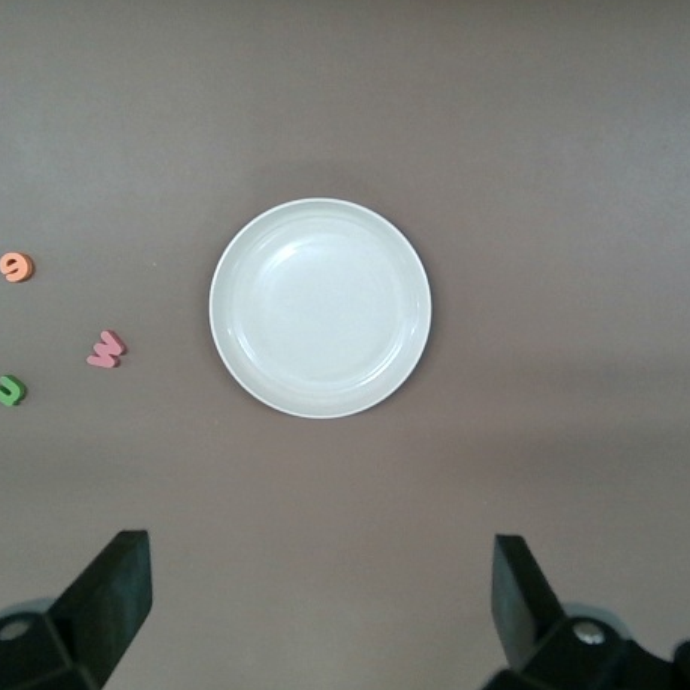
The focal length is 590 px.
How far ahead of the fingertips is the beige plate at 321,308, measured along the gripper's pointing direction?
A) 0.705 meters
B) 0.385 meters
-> B)
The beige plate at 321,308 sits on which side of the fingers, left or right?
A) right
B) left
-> B)
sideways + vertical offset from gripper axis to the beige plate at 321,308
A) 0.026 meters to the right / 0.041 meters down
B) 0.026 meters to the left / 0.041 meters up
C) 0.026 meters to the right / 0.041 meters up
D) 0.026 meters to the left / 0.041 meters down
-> B)
